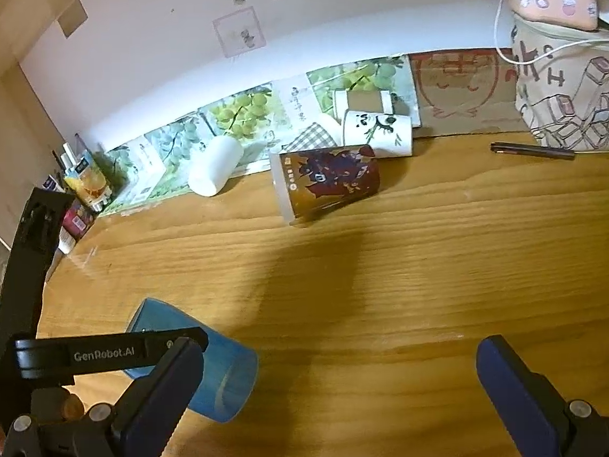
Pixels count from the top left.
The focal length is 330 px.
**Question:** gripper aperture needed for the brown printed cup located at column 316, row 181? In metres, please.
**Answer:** 0.066

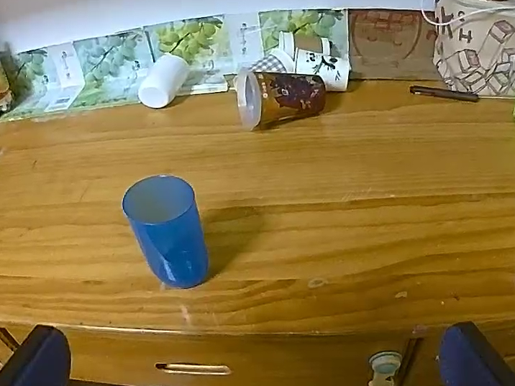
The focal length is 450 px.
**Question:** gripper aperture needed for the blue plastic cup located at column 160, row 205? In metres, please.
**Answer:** 0.059

